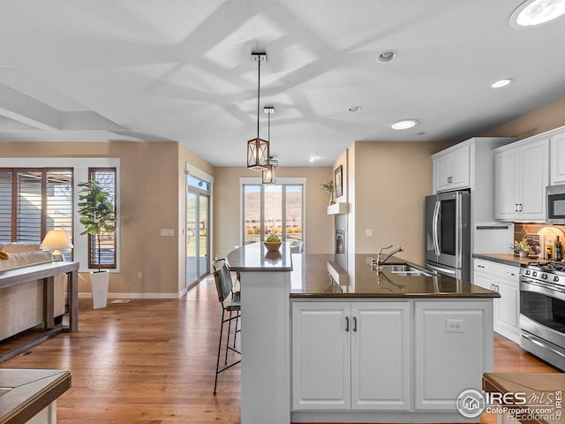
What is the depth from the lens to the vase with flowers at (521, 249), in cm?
370.2
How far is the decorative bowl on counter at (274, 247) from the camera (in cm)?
294.9
